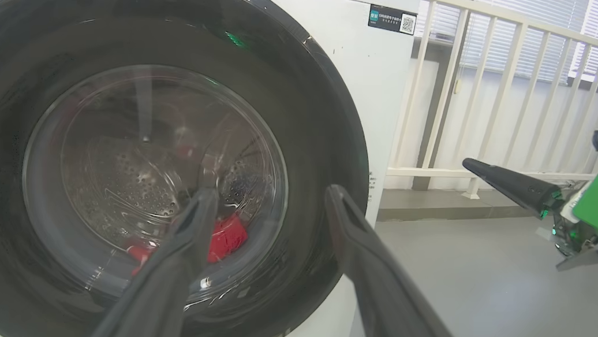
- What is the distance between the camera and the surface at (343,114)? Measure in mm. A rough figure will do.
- Maybe 310mm.
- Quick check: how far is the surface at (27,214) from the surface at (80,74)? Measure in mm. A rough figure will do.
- Approximately 177mm.
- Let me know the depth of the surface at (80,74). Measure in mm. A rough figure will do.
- Maybe 256mm.
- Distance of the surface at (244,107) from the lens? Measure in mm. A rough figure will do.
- About 324mm.
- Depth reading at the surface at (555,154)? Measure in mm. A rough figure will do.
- Close to 1940mm.
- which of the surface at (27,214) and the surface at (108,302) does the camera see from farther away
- I think the surface at (108,302).
